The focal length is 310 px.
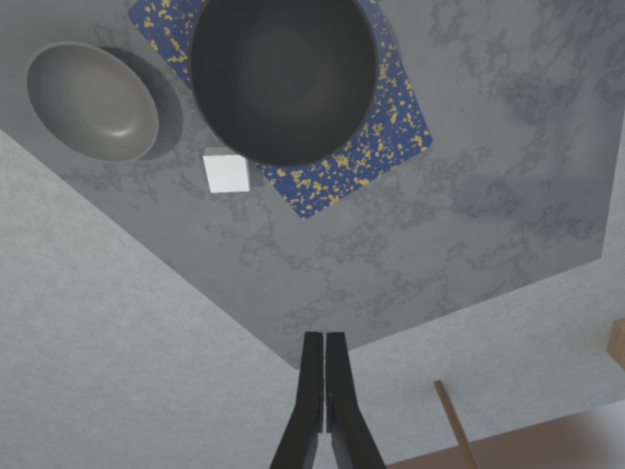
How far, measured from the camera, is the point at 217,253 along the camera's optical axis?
1.735ft

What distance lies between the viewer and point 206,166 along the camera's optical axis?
0.398m

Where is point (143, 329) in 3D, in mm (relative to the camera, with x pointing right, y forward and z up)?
(-916, 1694, -513)

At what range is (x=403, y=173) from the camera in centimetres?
46.9

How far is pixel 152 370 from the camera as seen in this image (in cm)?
196.2

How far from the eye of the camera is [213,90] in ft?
1.096

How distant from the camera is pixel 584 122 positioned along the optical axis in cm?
44.8

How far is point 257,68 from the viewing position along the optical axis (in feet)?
1.162

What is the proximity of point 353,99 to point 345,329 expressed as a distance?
51.5 centimetres

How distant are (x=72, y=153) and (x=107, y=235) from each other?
3.434 ft

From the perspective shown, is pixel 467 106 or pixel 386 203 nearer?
pixel 467 106

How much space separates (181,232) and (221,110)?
8.89 inches

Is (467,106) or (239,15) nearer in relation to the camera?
(239,15)

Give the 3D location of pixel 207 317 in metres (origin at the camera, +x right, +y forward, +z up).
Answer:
(-0.566, 1.692, -0.450)

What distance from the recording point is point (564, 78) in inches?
15.92

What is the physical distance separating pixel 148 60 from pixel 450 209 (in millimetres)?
472

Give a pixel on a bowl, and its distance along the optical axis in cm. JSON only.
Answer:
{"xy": [283, 74], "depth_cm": 36.1}

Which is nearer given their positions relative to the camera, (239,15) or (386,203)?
(239,15)

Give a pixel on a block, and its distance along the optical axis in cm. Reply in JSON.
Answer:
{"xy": [226, 170], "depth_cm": 40.5}
